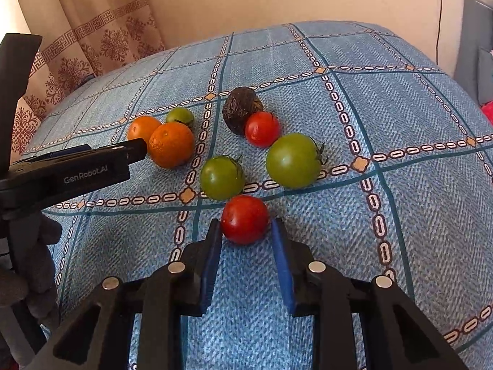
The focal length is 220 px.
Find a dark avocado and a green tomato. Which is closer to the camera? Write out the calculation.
Dark avocado: at (243, 102), depth ≈ 16.9 cm
Green tomato: at (221, 173), depth ≈ 13.8 cm
Depths: 13.8 < 16.9
Closer: green tomato
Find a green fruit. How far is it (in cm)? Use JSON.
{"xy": [181, 115], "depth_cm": 19.6}
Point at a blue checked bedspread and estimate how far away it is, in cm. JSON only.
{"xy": [420, 196], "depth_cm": 11.0}
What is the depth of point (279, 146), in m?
0.133
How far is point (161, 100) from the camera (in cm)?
26.6
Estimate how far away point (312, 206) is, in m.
0.132
